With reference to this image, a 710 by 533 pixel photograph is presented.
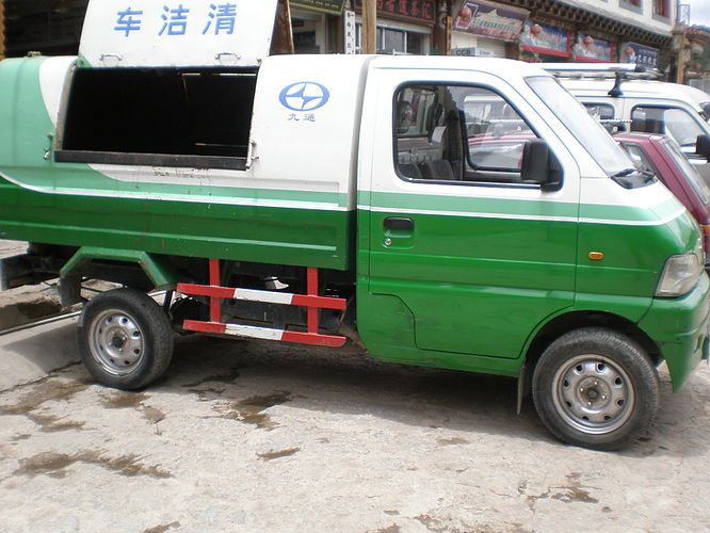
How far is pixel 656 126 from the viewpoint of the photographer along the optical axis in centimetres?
903

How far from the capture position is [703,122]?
8818 mm

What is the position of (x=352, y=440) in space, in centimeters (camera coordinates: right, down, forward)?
(-1, 97, 476)

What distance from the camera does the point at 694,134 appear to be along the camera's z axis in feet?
29.4

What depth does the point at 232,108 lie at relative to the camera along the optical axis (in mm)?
6163

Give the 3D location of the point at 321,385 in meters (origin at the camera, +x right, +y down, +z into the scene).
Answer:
(-0.23, 0.80, 5.78)

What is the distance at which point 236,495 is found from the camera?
406cm

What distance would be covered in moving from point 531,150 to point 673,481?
1813 mm

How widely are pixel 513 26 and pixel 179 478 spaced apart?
1870 cm

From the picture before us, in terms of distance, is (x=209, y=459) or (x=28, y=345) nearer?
(x=209, y=459)

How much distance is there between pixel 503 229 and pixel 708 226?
2.75m

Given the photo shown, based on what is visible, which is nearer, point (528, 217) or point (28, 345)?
point (528, 217)

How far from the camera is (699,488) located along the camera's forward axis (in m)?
4.19

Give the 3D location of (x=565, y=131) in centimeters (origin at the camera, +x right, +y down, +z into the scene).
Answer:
(114, -73, 461)

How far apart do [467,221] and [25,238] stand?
3.03m

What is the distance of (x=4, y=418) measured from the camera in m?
5.14

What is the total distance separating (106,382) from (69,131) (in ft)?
5.51

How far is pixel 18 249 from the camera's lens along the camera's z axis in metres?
8.56

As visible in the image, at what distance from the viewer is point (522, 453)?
181 inches

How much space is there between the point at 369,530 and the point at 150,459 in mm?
1365
